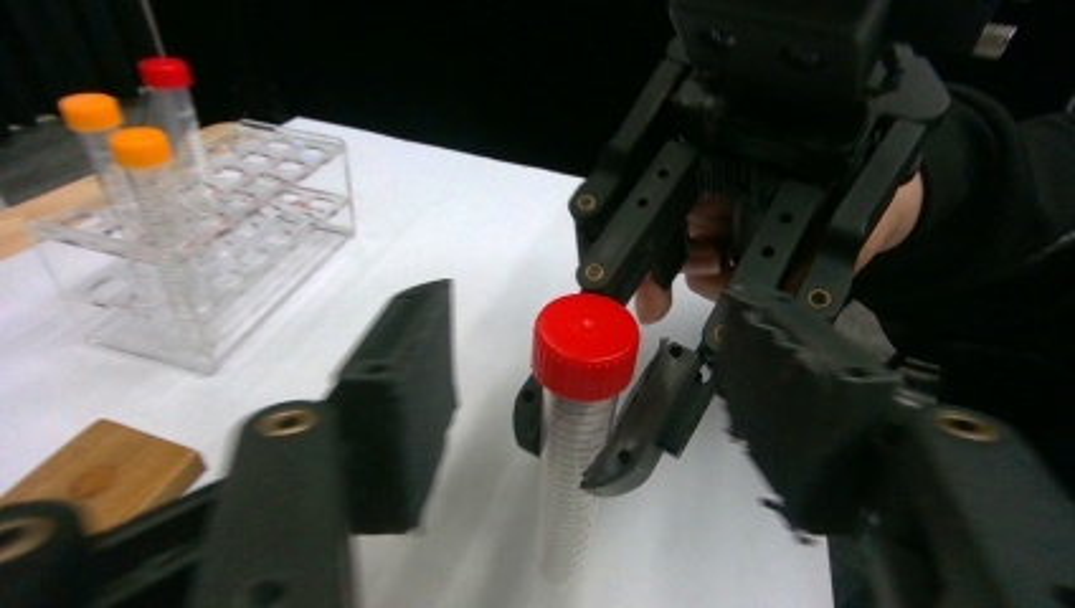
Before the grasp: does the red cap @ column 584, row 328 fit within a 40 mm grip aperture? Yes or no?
Yes.

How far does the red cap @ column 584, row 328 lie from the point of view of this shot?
10.8 cm.

